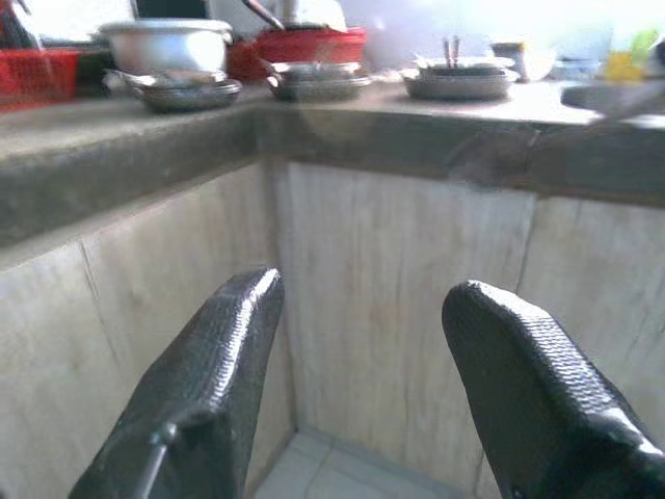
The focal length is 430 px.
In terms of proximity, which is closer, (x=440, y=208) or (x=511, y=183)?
(x=511, y=183)

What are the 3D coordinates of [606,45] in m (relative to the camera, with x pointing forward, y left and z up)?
(0.859, -0.562, 0.421)

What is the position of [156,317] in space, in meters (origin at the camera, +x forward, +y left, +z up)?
(0.566, 0.236, -0.090)

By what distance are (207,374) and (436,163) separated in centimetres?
54.8

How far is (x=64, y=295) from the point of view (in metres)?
0.450

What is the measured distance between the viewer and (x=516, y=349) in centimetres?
7.0

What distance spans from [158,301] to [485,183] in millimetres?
462

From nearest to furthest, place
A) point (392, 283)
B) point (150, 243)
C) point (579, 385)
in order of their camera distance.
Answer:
point (579, 385), point (150, 243), point (392, 283)

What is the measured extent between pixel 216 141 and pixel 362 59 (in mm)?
670

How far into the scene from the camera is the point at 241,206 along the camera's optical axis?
2.221ft

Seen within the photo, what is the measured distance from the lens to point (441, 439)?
84.2 centimetres

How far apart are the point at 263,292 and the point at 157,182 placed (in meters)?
0.495

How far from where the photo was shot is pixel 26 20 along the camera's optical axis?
27.92 inches

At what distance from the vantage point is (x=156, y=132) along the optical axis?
51.6 cm

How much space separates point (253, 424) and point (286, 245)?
0.727 m

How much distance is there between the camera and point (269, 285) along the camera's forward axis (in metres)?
0.090

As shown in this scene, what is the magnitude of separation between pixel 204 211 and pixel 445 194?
1.133ft

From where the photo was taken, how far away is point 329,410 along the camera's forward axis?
3.183ft

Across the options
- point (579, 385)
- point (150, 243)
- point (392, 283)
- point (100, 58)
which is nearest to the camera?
point (579, 385)

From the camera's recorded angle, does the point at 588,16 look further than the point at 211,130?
Yes

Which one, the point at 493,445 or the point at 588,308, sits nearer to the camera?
the point at 493,445

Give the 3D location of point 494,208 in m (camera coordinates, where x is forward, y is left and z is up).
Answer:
(0.578, -0.221, 0.057)

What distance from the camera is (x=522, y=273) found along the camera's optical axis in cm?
60.1
